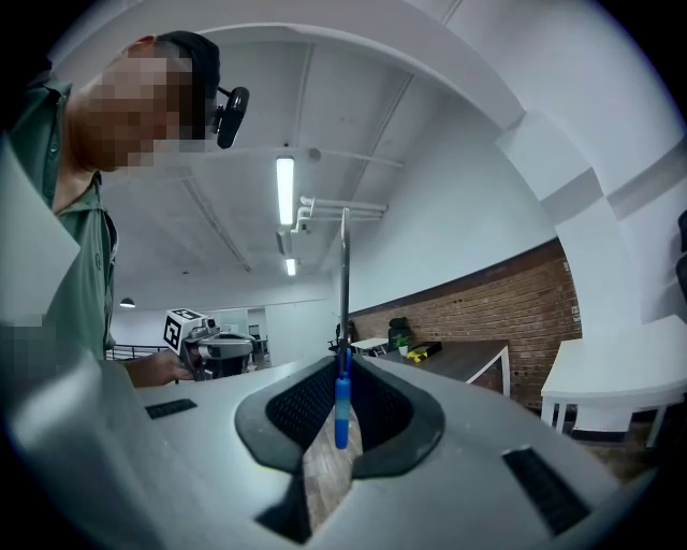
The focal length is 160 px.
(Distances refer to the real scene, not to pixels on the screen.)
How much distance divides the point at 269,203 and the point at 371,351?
9.998ft

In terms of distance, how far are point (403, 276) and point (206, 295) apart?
572.9 centimetres

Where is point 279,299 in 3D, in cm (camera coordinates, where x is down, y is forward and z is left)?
(73.1, 499.1, 215.6)

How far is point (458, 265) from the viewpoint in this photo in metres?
1.346

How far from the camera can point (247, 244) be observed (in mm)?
3575

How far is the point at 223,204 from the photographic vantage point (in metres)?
2.241

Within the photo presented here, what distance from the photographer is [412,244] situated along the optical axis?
1.916 metres

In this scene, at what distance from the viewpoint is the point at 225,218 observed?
8.415 feet

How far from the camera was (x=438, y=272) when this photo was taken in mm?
1588

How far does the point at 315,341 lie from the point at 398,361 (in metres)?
4.032

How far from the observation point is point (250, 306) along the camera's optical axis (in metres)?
4.670

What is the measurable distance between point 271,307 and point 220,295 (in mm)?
1734

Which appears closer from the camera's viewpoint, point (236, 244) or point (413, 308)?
point (413, 308)

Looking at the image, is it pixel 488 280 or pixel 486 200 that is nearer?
pixel 486 200

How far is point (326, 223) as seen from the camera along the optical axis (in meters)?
3.258

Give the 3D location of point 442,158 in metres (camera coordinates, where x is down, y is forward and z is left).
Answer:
(-1.200, 1.285, -0.978)

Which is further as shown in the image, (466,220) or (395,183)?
(395,183)
